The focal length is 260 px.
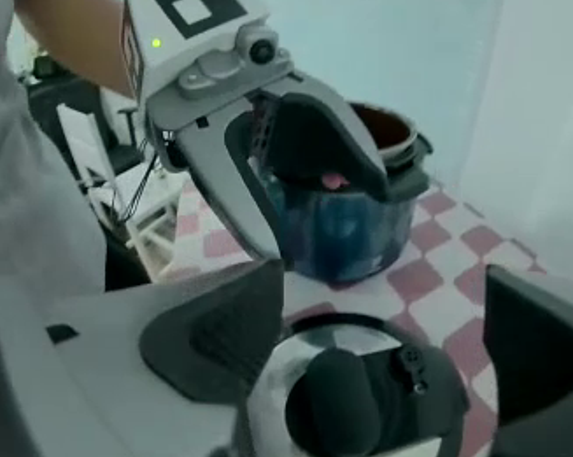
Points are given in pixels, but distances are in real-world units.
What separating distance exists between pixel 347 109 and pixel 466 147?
28.68 inches

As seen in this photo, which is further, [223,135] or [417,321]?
[417,321]

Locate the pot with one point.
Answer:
(384,128)

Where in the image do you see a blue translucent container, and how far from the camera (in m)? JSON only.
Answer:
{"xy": [335, 223], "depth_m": 0.319}

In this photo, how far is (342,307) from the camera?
0.390 metres

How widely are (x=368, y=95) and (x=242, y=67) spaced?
72.8 cm

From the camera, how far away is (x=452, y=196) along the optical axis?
1.731 ft

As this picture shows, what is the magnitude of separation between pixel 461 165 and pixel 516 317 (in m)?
0.851

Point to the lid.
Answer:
[342, 426]

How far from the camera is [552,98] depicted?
1.327 feet

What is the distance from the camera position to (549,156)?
50.1cm

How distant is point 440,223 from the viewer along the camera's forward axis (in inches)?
18.73

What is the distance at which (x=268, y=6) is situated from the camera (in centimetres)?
71.8

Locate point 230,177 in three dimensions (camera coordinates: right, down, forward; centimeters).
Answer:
(-2.9, -2.5, 14.1)

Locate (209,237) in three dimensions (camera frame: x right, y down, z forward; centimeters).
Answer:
(-13.5, 1.8, 50.0)

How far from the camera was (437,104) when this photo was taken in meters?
0.634

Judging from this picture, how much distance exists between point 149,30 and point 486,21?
2.528 feet

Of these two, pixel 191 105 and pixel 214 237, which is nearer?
pixel 191 105

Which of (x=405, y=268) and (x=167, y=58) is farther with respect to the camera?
(x=405, y=268)

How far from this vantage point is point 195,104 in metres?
0.146
